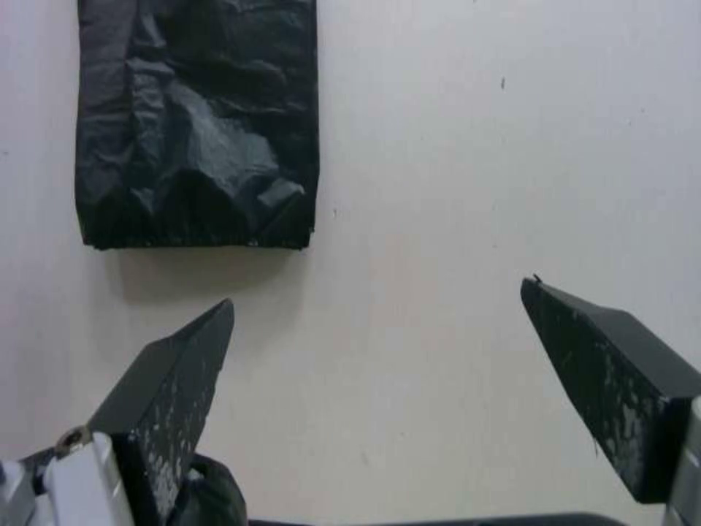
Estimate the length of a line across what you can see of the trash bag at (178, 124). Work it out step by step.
Real span ≈ 31.1 cm
Edges: (77, 124), (318, 124)
Apparent span = 318 − 77 = 241 px
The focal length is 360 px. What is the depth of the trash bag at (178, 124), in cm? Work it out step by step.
Distance = focal length × real span / apparent span = 360 × 31.1 / 241 = 46.5 cm
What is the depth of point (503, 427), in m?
0.573
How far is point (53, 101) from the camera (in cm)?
51.3
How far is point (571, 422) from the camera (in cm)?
56.7
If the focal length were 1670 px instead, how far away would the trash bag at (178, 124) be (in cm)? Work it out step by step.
Distance = focal length × real span / apparent span = 1670 × 31.1 / 241 = 215.5 cm
